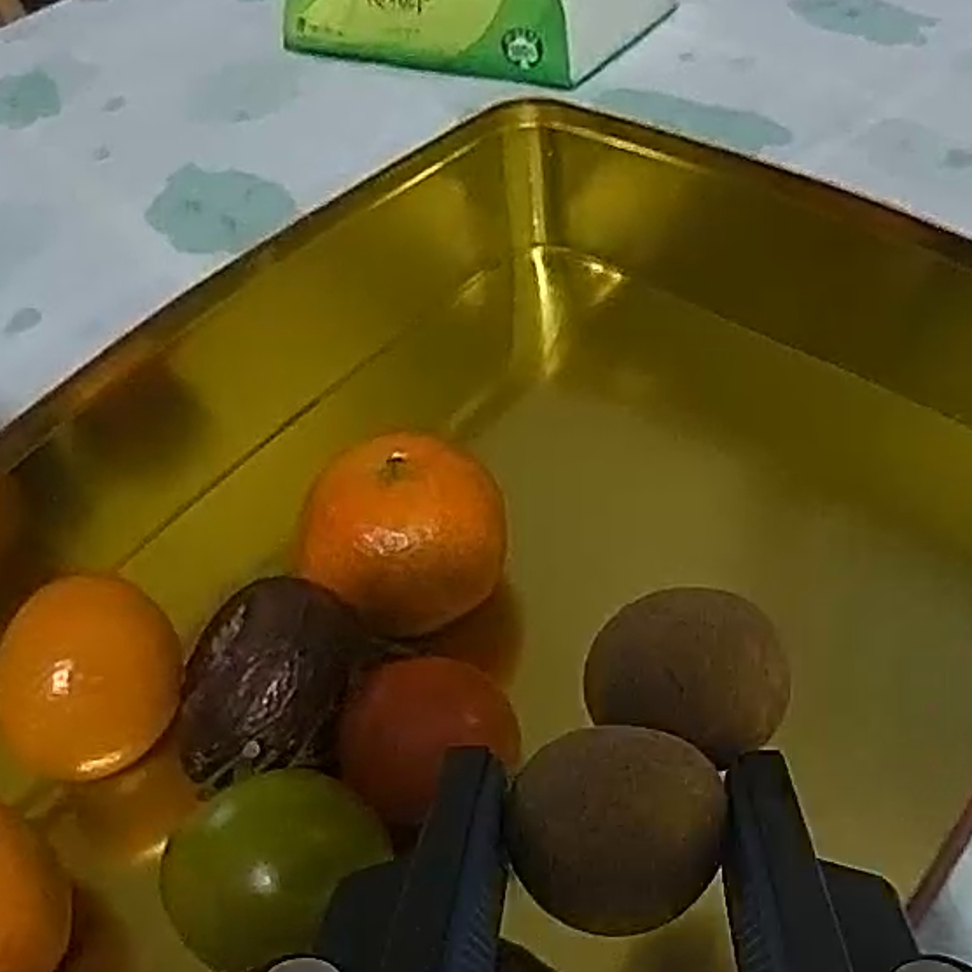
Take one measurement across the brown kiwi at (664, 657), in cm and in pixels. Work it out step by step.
Actual size ≈ 2.4 cm
Edges: (596, 636), (789, 698)
Apparent size = √((789 − 596)² + (698 − 636)²) = 203 px
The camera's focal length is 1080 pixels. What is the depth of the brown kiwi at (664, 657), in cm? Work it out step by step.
Distance = focal length × actual size ÷ apparent size = 1080 × 2.4 ÷ 203 = 12.8 cm
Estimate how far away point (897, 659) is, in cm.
20.2
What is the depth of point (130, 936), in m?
0.167
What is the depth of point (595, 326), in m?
0.270
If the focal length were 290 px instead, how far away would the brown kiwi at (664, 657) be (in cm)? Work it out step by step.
Distance = focal length × actual size ÷ apparent size = 290 × 2.4 ÷ 203 = 3.4 cm
